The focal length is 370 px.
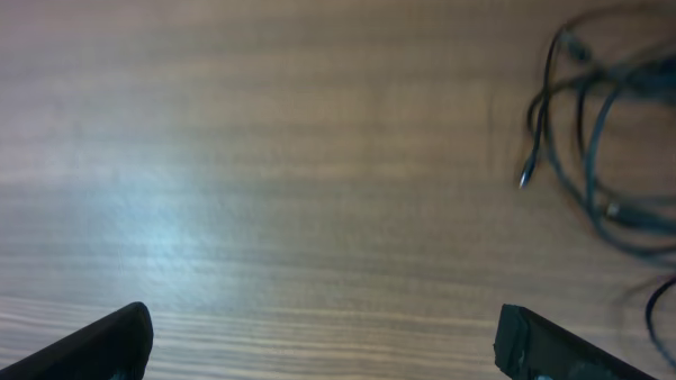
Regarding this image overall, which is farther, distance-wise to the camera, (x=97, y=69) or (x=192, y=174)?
(x=97, y=69)

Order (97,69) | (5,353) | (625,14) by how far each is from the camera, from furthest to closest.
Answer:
(97,69) > (625,14) > (5,353)

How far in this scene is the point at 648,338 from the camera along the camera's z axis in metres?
0.264

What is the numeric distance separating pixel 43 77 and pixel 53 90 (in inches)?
1.19

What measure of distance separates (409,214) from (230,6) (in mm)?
329

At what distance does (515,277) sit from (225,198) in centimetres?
26.2

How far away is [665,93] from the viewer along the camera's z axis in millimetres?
320

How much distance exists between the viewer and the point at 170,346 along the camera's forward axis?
1.014ft

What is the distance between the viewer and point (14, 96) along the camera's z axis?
1.429 ft

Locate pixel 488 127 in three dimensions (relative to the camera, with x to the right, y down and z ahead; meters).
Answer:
(0.137, -0.057, 0.334)

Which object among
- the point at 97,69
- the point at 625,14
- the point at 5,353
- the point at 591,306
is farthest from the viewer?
the point at 97,69

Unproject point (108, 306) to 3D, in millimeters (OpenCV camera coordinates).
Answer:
(-212, 107, 329)

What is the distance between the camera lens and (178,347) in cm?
30.8

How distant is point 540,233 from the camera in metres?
0.297

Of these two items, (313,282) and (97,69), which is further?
(97,69)

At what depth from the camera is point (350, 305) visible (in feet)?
0.983

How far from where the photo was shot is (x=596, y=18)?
0.355 metres

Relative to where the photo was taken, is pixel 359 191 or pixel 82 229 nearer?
pixel 359 191

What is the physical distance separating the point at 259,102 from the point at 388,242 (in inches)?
7.72

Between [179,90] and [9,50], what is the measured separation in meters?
0.274

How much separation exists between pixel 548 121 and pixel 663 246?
0.422 ft

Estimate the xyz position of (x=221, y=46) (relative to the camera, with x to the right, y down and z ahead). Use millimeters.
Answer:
(-134, -164, 413)

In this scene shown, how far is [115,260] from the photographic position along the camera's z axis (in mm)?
343
